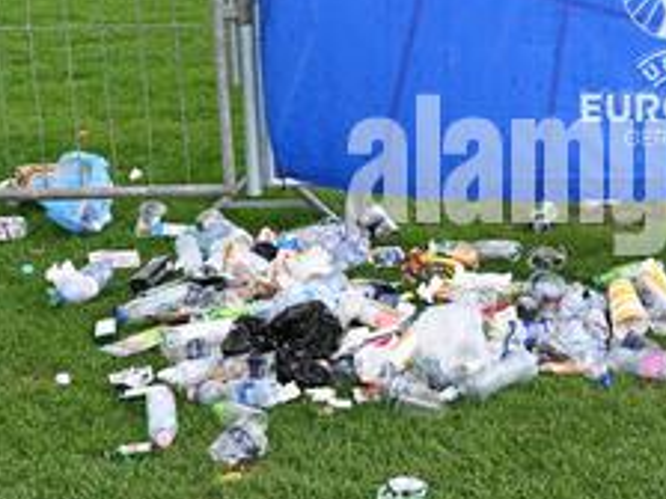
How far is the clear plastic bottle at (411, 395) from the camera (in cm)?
485.9
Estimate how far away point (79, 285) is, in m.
5.725
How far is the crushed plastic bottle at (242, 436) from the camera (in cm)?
451.6
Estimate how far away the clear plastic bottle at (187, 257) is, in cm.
592.6
